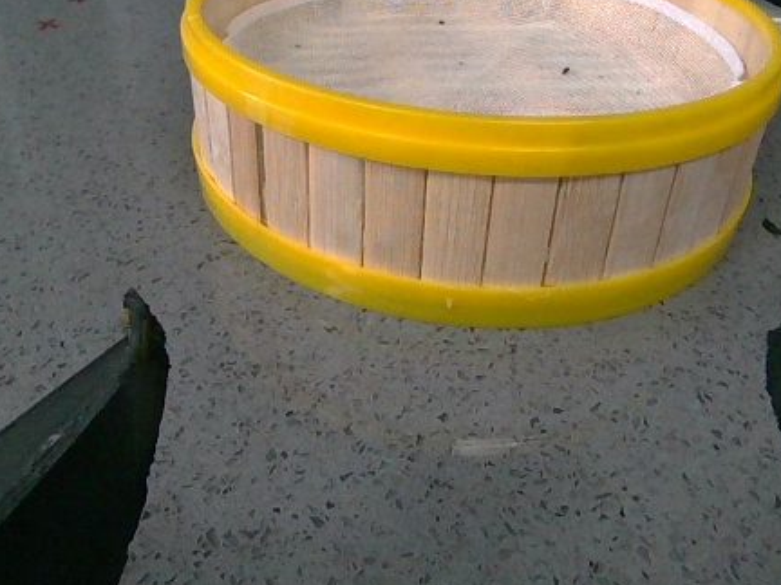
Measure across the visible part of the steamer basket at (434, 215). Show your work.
Real size ≈ 17.6 cm
Edges: (196, 111), (757, 144)
Apparent size = √((757 − 196)² + (144 − 111)²) = 562 px
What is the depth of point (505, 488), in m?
0.17
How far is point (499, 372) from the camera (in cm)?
20.0
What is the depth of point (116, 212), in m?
0.26
